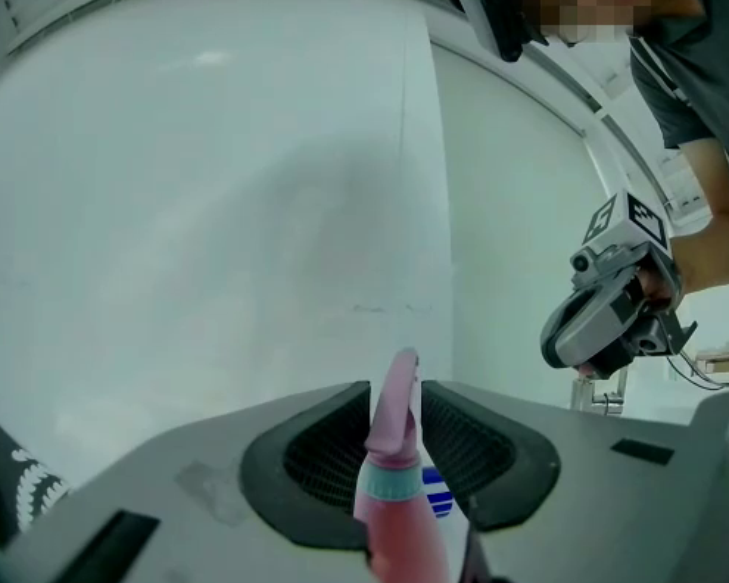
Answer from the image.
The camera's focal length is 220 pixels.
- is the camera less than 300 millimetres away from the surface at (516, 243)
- no
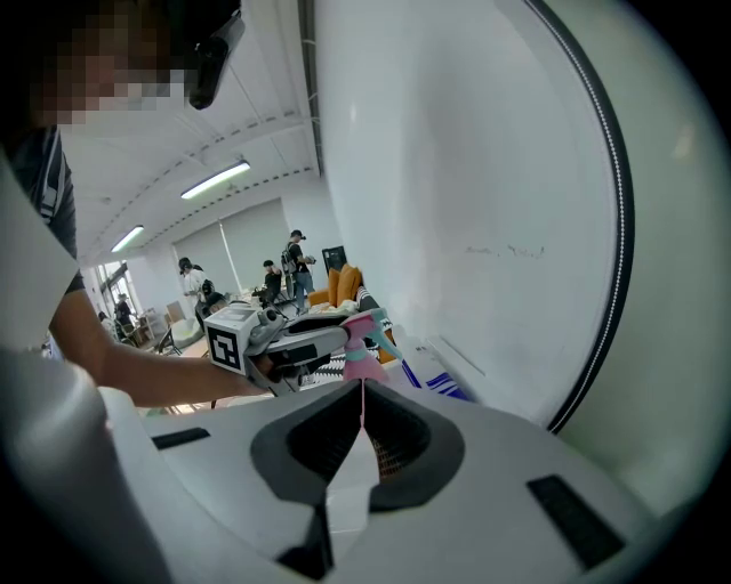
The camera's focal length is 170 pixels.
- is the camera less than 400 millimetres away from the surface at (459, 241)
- yes
